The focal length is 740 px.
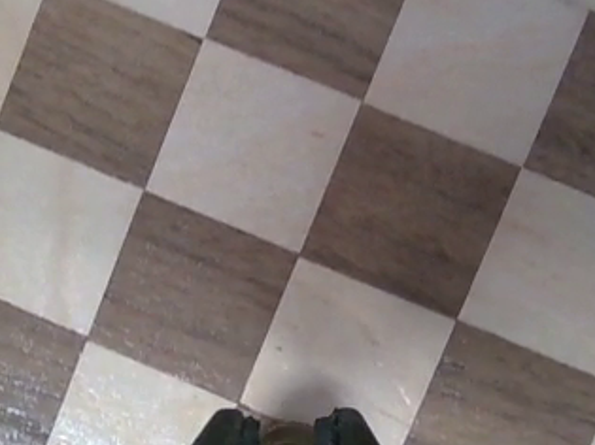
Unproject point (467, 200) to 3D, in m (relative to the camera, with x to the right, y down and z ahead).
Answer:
(0.030, -0.004, 0.133)

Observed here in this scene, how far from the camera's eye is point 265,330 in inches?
5.38

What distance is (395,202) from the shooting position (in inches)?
5.25

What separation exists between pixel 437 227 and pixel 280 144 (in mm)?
32

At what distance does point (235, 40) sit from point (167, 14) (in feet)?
0.04

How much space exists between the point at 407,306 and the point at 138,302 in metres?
0.05

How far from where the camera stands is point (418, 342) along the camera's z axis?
135mm

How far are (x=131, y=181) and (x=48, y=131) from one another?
0.060 feet

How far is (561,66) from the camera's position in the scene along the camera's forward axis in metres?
0.13

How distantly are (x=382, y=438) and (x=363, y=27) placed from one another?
0.245 ft

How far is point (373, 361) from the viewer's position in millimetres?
136

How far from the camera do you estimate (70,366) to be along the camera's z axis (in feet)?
0.46

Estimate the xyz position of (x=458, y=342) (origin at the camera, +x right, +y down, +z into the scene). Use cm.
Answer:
(2.9, 2.2, 13.5)

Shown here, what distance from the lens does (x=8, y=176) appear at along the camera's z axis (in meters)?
0.14

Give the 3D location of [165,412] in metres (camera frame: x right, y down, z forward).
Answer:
(-0.025, 0.035, 0.139)

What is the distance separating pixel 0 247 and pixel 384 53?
7.9 cm

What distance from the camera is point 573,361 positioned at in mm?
135

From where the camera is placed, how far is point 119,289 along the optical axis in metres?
0.14
